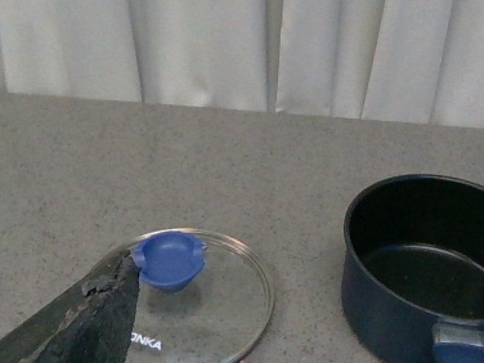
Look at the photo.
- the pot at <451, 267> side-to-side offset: right: 5.2 in
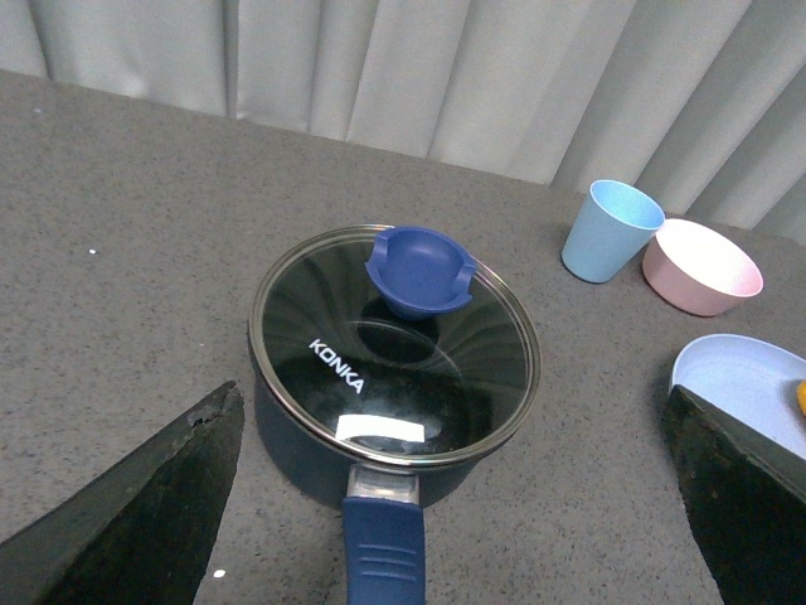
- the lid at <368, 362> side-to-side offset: left: 1.1 in
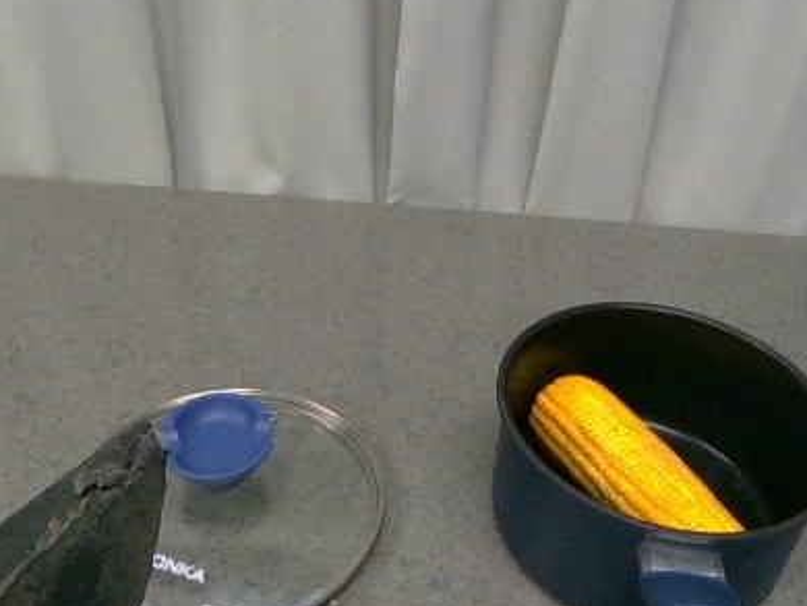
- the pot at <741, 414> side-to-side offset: right: 6.6 in
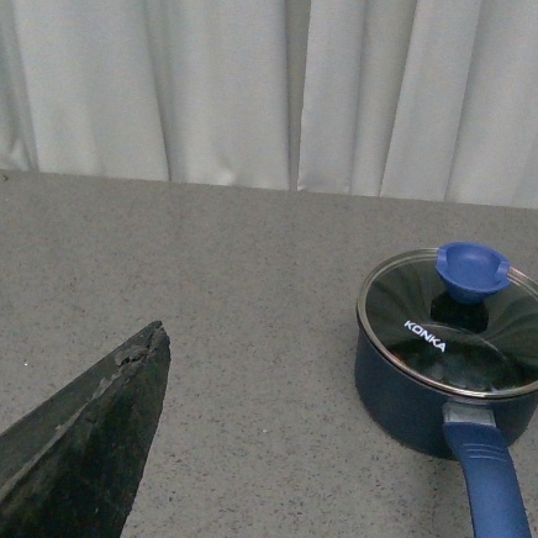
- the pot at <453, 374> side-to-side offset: right: 3.1 in
